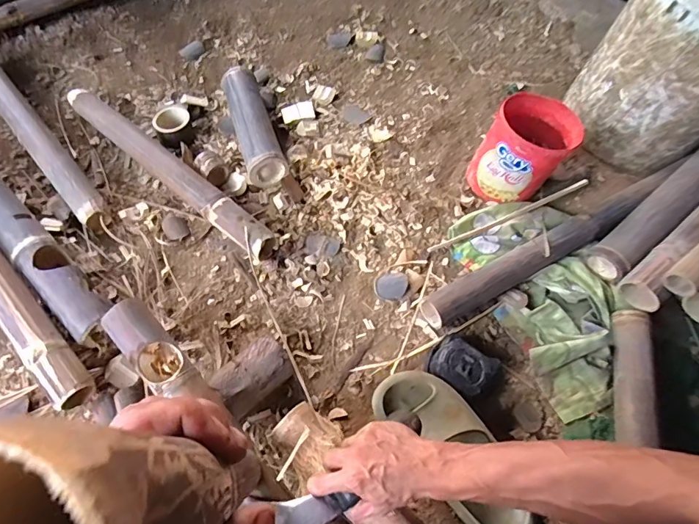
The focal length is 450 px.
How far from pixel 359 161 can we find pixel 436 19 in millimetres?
516

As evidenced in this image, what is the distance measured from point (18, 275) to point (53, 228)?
14.0 centimetres

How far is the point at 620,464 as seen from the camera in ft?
1.290

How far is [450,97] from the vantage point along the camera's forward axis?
982 mm

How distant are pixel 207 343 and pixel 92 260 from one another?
0.249 m

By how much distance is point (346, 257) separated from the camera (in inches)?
30.92

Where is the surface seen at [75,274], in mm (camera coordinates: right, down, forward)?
(-421, 19, 654)

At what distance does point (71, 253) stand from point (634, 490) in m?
0.790

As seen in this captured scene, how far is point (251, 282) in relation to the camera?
0.739 meters

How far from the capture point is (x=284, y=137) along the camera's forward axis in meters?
0.904

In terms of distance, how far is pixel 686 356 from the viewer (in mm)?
764

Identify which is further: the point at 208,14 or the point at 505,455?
the point at 208,14

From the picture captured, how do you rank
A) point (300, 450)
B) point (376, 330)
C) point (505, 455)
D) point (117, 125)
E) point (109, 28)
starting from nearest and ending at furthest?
point (505, 455) < point (300, 450) < point (376, 330) < point (117, 125) < point (109, 28)

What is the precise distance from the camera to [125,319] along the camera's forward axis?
0.556m

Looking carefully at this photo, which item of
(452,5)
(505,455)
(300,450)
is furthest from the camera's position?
(452,5)

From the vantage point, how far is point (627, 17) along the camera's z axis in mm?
800

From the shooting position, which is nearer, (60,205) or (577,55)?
(60,205)

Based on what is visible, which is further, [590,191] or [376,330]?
[590,191]

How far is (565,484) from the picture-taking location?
0.407 metres

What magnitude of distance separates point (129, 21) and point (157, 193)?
0.544 m

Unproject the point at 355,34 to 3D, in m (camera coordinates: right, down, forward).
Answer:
(0.010, -0.547, 1.077)

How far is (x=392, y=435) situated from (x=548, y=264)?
0.406 metres

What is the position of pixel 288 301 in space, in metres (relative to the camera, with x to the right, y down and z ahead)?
(-0.101, 0.065, 0.730)
